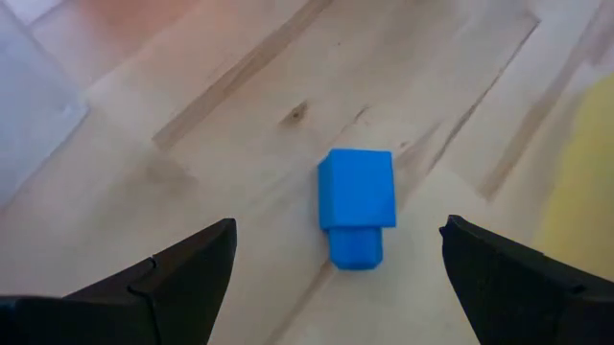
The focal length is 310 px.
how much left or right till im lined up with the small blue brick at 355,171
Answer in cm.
right by 1.2 cm
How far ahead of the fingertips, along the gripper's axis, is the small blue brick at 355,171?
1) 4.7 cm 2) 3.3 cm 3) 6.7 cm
1
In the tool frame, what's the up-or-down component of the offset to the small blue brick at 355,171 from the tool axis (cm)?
up by 0.5 cm
